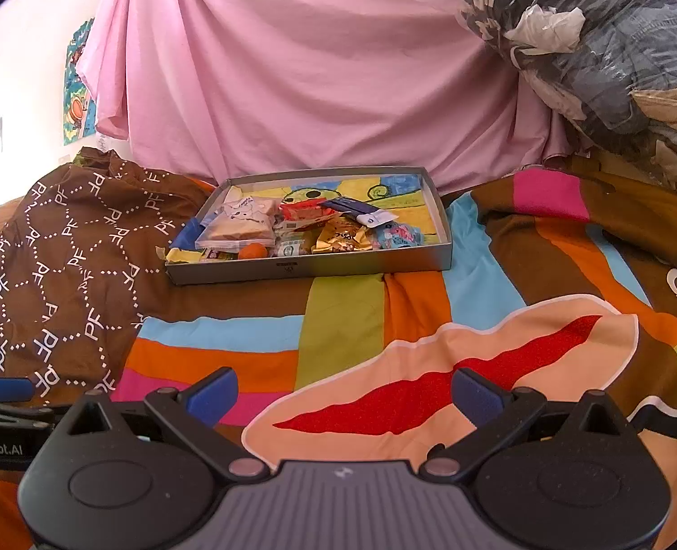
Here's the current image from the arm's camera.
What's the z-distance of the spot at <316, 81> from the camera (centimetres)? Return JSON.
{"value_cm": 52.0}
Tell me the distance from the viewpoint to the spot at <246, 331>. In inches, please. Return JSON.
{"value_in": 12.6}
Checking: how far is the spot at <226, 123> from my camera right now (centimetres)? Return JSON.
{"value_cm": 55.7}
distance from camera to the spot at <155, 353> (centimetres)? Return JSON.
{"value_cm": 30.3}
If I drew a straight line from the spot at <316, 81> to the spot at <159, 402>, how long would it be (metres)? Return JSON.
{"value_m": 0.582}
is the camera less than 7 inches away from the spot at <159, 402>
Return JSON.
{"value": true}
